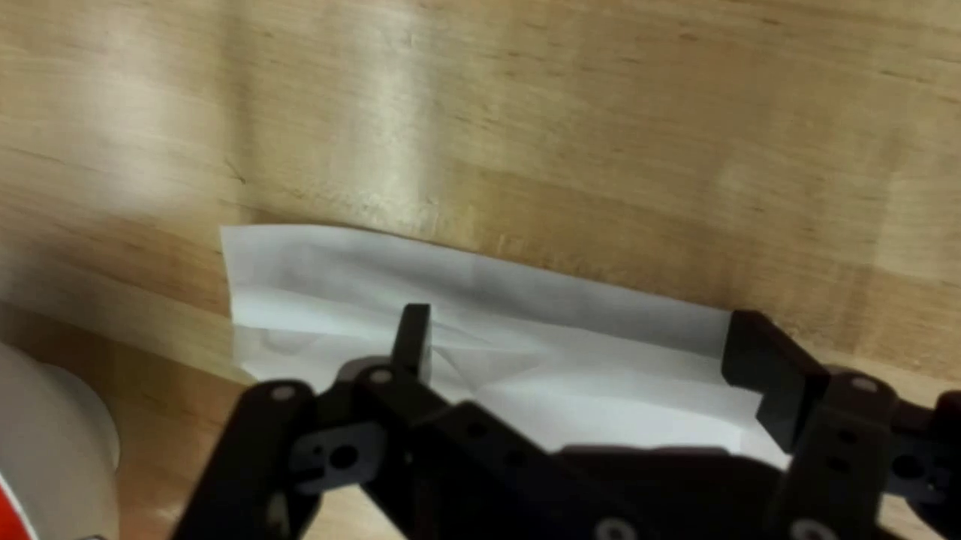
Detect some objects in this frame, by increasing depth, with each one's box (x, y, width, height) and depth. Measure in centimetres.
- white cup: [0, 344, 119, 196]; 17.1 cm
- white paper sheet: [222, 226, 566, 240]; 17.7 cm

